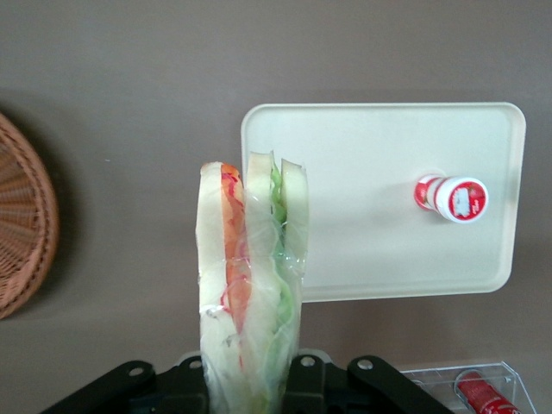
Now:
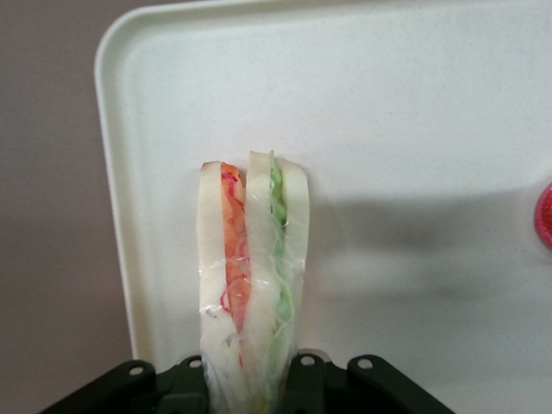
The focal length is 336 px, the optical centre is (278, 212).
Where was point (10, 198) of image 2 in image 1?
[184, 181]
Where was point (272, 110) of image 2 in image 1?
[315, 146]
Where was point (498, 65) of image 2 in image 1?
[400, 134]
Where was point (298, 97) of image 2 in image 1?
[325, 141]
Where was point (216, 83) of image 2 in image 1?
[292, 133]
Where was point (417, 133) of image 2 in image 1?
[371, 158]
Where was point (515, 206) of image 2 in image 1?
[406, 187]
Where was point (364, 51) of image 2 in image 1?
[352, 125]
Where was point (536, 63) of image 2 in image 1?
[413, 134]
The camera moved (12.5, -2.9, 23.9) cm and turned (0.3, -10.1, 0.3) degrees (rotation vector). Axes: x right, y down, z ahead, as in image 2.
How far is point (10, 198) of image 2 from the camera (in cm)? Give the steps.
Same point in image 1: (184, 181)
Lens distortion: small
Corrected for the turn = (184, 181) rotated by (-0.3, 10.1, -0.3) degrees = (245, 184)
Shift in x = 245 − 10 = 235 px
Pixels from centre = 245 − 278 = -33 px
Depth = (focal length × move right − pixels from centre × move ahead) ÷ shift = (336 × 12.5 − (-33) × 23.9) ÷ 235 = (4200 − (-788.7)) ÷ 235 = 4988.7 ÷ 235 = 21.2 cm
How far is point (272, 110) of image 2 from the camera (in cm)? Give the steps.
Same point in image 1: (315, 146)
Lens distortion: small
Corrected for the turn = (315, 146) rotated by (-0.3, 10.1, -0.3) degrees = (376, 145)
Shift in x = 376 − 272 = 104 px
Pixels from centre = 376 − 278 = 98 px
Depth = (focal length × move right − pixels from centre × move ahead) ÷ shift = (336 × 12.5 − 98 × 23.9) ÷ 104 = (4200 − 2342.2) ÷ 104 = 1857.8 ÷ 104 = 17.9 cm
